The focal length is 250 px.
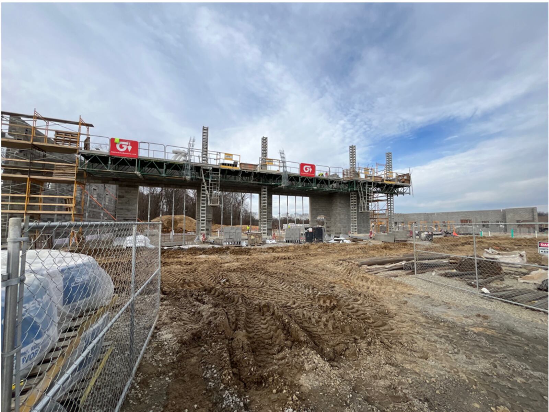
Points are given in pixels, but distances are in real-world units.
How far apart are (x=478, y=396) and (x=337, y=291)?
161 inches

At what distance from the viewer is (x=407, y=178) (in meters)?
30.8

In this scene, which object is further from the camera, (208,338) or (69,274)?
(208,338)

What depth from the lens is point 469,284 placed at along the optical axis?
8305 mm

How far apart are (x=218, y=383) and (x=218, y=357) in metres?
0.55

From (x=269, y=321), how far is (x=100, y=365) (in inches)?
116

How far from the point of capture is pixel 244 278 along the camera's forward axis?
8688 millimetres

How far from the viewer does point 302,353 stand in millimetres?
4035

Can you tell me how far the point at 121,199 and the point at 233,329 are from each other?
64.9 feet

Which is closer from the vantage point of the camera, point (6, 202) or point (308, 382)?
point (308, 382)

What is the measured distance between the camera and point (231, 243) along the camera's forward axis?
19375 millimetres

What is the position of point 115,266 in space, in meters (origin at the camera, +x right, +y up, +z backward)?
(-6.07, -2.32, -9.52)

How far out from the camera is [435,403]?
3102 mm

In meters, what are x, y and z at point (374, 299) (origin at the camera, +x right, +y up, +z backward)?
(2.70, -2.52, -6.72)

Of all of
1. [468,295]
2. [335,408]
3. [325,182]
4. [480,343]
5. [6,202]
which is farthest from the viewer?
[325,182]

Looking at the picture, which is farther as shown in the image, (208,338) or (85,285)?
(208,338)

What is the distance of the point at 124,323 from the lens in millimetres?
4895

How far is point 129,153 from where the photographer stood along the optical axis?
1891cm

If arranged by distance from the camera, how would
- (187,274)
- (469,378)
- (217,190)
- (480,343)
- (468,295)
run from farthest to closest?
(217,190) > (187,274) > (468,295) > (480,343) > (469,378)

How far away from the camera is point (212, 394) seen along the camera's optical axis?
319 cm

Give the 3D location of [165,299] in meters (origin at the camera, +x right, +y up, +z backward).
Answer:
(-2.88, -2.47, -6.57)

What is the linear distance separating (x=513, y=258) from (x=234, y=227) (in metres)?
16.1

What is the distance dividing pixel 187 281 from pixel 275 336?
4719 mm
